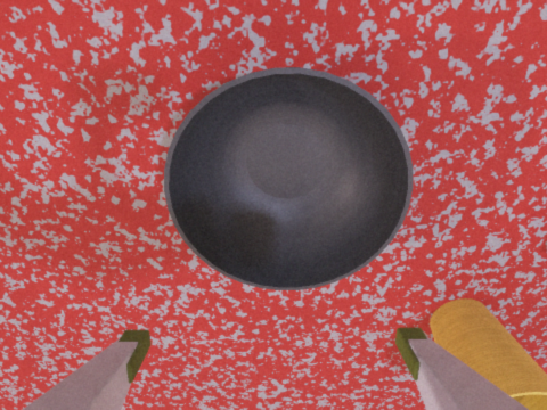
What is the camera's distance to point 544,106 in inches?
9.79

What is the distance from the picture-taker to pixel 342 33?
0.750ft

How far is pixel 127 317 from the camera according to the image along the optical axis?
0.36m

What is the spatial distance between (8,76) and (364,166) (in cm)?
25.6

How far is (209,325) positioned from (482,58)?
327 millimetres

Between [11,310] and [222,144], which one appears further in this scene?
[11,310]

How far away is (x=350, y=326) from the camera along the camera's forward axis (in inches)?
14.15

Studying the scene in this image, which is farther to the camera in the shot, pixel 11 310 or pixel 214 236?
pixel 11 310

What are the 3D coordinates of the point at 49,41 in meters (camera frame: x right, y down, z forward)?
(-0.148, -0.108, 0.235)

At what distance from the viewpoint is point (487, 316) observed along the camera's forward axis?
0.32 m

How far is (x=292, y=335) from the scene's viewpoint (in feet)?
1.21

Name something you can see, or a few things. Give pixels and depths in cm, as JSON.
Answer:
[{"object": "bowl", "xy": [288, 179], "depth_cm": 27.6}, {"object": "cup", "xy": [495, 354], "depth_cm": 27.6}]

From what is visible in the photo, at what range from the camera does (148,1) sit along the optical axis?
0.729ft

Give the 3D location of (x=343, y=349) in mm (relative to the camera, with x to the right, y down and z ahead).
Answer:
(75, 154, 376)

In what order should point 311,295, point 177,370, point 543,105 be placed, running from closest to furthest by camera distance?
point 543,105
point 311,295
point 177,370

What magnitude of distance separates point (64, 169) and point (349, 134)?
22.1 centimetres

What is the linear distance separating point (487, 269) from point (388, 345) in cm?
12.8

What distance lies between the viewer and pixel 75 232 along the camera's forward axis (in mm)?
309
